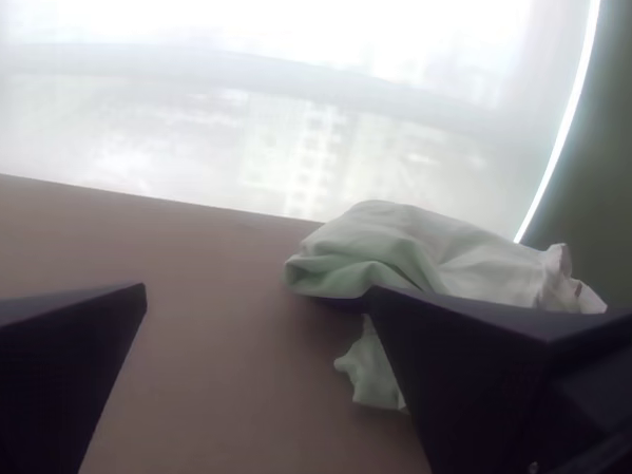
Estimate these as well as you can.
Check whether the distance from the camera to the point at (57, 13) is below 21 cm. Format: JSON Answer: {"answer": false}
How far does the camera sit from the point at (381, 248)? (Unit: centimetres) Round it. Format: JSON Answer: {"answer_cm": 31}
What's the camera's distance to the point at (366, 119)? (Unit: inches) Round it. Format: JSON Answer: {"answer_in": 24}
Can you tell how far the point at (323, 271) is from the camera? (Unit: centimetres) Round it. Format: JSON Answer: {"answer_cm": 34}
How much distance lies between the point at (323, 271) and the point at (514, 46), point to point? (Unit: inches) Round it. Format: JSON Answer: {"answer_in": 22}
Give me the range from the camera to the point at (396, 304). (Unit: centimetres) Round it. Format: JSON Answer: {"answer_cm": 9}
